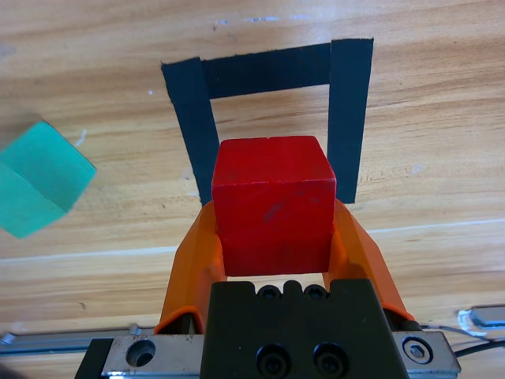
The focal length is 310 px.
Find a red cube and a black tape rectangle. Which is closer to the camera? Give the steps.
Red cube: at (272, 205), depth ≈ 10.4 cm
Black tape rectangle: at (349, 118), depth ≈ 16.9 cm
Compare the depths: 10.4 < 16.9
Closer: red cube
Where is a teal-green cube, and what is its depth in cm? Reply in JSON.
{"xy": [39, 178], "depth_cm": 15.3}
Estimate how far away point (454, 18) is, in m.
0.139
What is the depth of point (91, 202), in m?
0.208
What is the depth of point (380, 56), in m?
0.149
